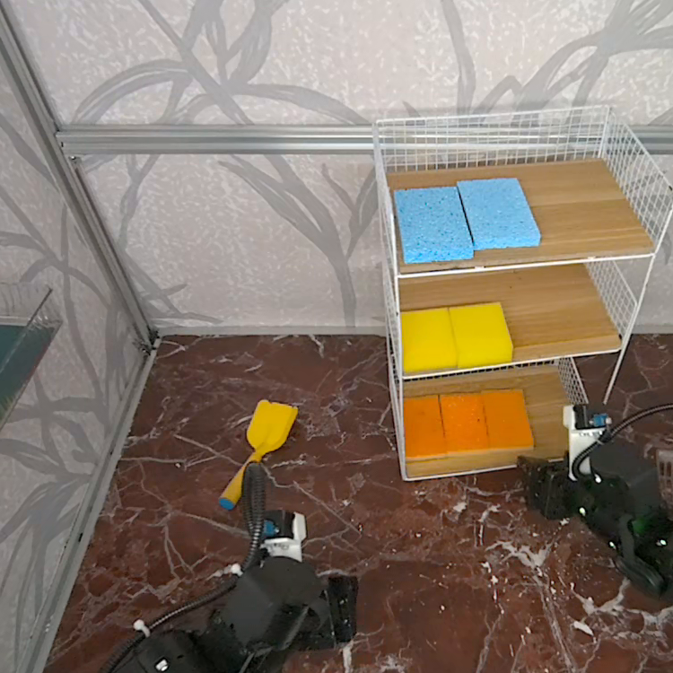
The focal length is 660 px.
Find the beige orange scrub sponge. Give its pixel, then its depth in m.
(433, 423), 1.068 m
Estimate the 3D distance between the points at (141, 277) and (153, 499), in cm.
41.0
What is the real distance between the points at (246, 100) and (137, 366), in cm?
56.2
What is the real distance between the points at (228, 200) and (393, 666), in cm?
75.1
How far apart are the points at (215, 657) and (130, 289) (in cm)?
82.1
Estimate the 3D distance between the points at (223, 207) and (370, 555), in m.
0.60
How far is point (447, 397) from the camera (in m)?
1.11
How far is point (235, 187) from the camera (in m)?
1.05
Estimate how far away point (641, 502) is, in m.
0.68
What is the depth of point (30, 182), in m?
0.94
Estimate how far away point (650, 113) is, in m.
0.96
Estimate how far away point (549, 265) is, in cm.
74.4
